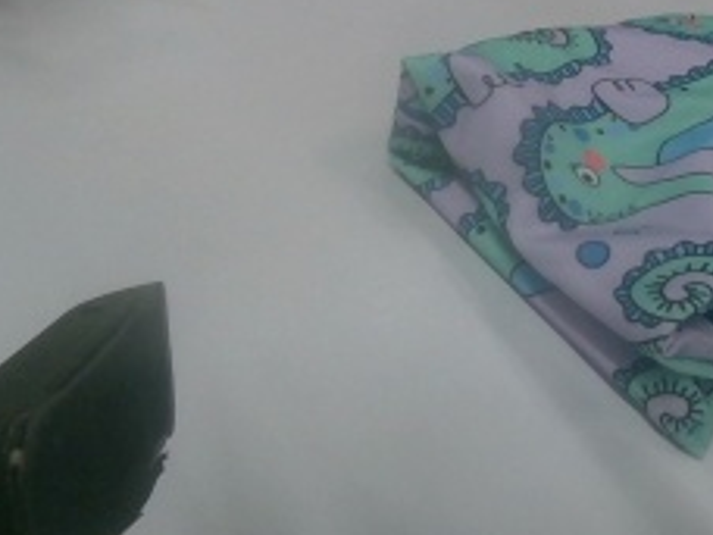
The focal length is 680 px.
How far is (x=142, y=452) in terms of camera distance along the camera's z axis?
0.249 feet

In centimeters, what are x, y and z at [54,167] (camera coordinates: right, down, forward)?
(-10.0, -3.3, 23.2)

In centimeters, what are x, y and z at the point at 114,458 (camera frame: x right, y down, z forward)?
(-2.4, 1.9, 6.9)

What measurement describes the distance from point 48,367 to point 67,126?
0.690 feet

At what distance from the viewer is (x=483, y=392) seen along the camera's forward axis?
0.170 meters

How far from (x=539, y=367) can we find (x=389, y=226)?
68 millimetres

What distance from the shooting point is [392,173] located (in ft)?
0.790

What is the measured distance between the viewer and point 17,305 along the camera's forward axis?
18.5 centimetres

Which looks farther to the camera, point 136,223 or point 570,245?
point 136,223

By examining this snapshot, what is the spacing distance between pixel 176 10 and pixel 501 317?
0.236 m

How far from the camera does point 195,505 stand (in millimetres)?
144

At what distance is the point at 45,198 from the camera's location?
0.219 meters

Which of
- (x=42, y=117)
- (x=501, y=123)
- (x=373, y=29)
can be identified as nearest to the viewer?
(x=501, y=123)

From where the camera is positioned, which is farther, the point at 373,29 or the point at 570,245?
the point at 373,29

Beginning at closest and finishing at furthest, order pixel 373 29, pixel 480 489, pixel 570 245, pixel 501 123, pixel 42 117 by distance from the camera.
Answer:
pixel 480 489
pixel 570 245
pixel 501 123
pixel 42 117
pixel 373 29

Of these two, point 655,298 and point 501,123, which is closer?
point 655,298

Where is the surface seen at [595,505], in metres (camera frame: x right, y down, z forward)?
(0.054, 0.053, 0.148)

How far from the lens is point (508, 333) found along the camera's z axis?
18.6 cm

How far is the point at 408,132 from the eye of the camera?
0.746 ft

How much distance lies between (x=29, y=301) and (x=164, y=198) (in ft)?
0.180

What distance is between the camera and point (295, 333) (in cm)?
18.2

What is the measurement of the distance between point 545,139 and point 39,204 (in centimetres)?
15.6

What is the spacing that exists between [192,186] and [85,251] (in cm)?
4.2
